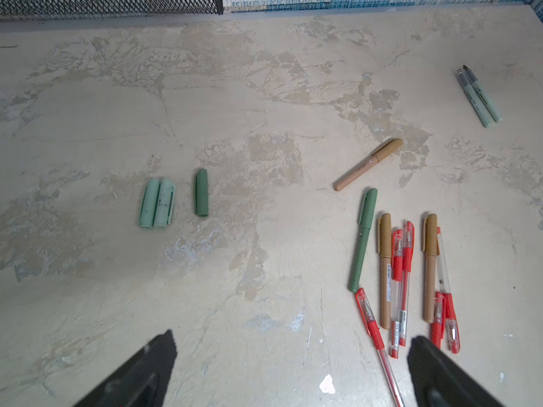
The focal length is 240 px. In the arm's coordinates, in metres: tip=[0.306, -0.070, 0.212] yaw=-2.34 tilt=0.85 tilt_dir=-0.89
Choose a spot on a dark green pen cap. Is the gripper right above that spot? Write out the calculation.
Dark green pen cap: at (201, 177)
Where the gripper would land: (263, 328)
Offset right in the image: about -0.084 m
Offset up in the image: about 0.165 m
Image right, in the arm's axes = (cos(yaw), sin(yaw)) = (cos(-2.34), sin(-2.34)) = (-0.696, -0.718)
Image up, in the arm's axes = (-sin(yaw), cos(yaw)) = (0.718, -0.696)
Move = offset right * image right + offset up * image up = -0.084 * (-0.696, -0.718) + 0.165 * (0.718, -0.696) = (0.177, -0.055) m
New position = tip + move = (0.306, -0.070) + (0.177, -0.055) = (0.483, -0.125) m
Distance to move = sqrt(0.177^2 + (-0.055)^2) = 0.185 m
Lined up (within 0.02 m)? 0.185 >= 0.02, so no
